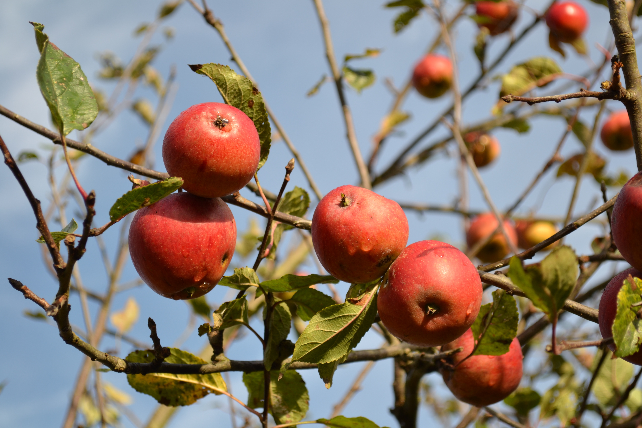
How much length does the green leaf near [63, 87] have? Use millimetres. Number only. 70
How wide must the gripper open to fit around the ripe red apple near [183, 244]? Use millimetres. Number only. 73
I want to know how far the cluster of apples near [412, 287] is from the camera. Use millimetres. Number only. 464
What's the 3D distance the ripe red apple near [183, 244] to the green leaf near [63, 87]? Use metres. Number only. 0.122
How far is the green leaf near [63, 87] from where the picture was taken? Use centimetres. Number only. 44.4
